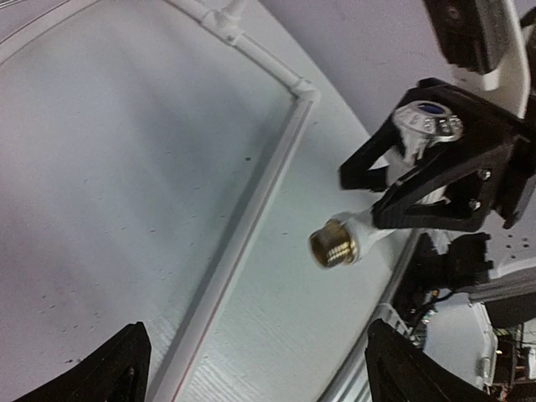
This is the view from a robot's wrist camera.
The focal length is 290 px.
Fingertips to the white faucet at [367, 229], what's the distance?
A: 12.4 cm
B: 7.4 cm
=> B: 7.4 cm
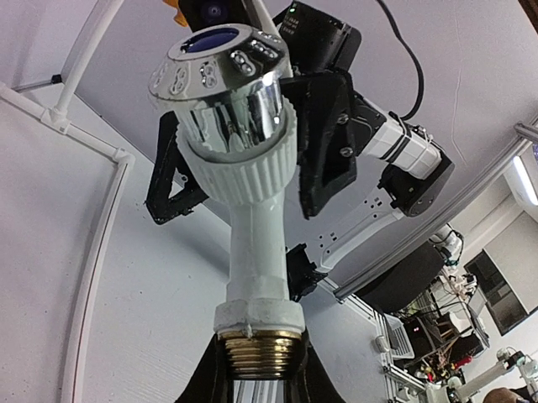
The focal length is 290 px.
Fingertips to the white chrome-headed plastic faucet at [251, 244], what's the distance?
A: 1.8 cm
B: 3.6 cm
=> B: 3.6 cm
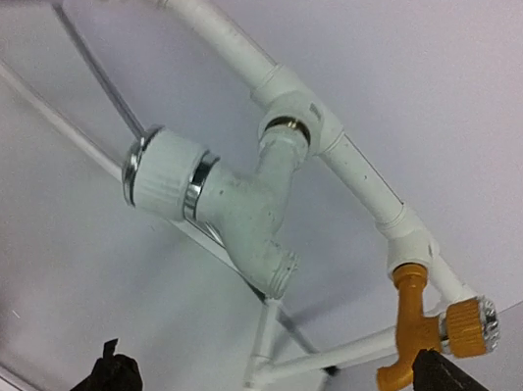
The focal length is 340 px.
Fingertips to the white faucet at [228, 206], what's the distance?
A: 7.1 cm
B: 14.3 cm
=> A: 7.1 cm
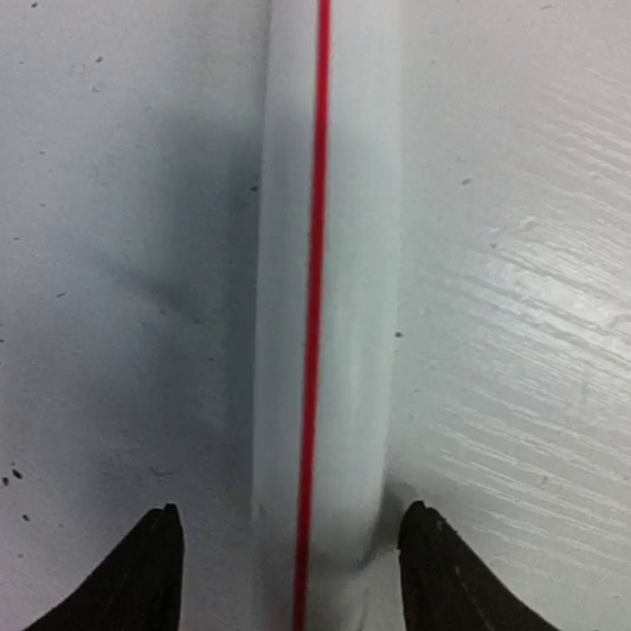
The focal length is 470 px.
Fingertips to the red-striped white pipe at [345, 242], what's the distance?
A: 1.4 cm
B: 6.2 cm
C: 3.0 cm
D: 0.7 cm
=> B: 6.2 cm
